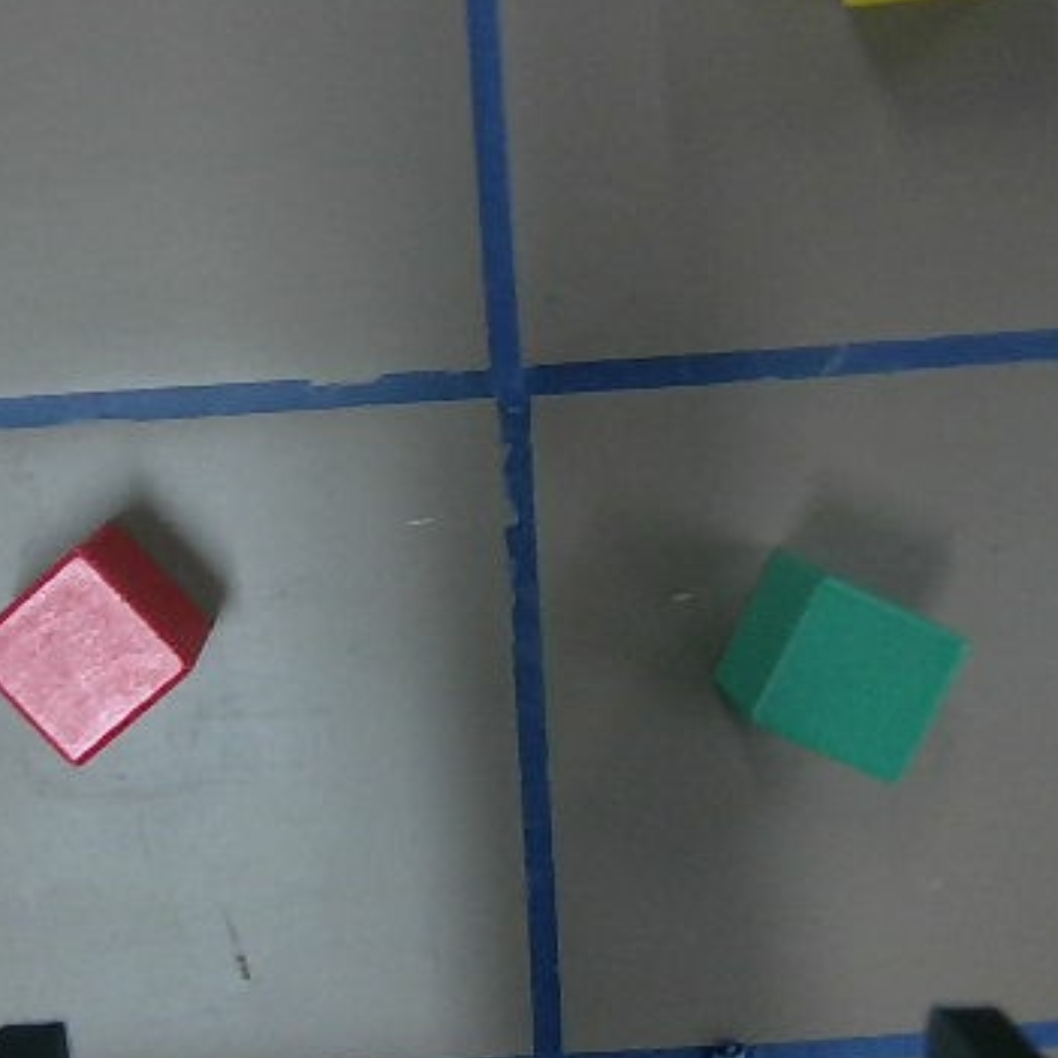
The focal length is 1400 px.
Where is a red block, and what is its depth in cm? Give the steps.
Location: (107, 631)
Edges: (19, 710), (169, 575)
Span in the image = √((169 − 19)² + (710 − 575)²) = 202 px
Real span ≈ 6.3 cm
Distance = focal length × real span / span in the image = 1400 × 6.3 / 202 = 43.7 cm
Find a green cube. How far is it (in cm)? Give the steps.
Location: (842, 673)
Edges: (742, 621), (933, 717)
Span in the image = √((933 − 742)² + (717 − 621)²) = 214 px
Real span ≈ 6.2 cm
Distance = focal length × real span / span in the image = 1400 × 6.2 / 214 = 40.6 cm
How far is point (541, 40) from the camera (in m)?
0.42
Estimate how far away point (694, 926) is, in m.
0.48
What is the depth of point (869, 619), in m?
0.41
